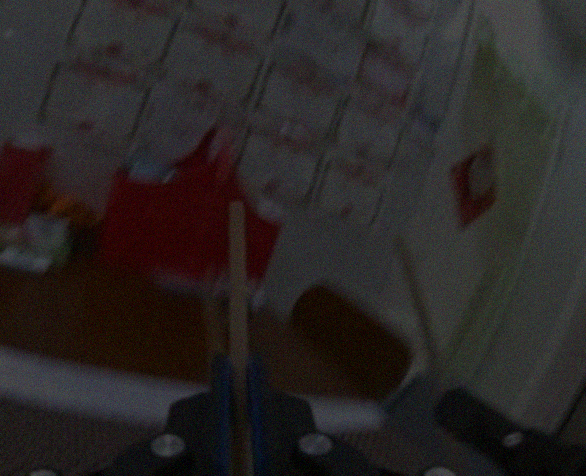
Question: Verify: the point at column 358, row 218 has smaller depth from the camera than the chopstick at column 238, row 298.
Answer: No.

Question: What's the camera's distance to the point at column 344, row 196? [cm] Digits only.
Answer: 130.2

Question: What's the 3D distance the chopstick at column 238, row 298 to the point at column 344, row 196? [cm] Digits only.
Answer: 118.5

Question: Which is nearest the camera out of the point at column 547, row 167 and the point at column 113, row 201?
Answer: point at column 113, row 201

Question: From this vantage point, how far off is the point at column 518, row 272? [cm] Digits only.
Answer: 203.9

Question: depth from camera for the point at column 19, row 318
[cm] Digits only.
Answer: 46.0

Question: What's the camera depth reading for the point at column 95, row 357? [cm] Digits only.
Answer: 46.3

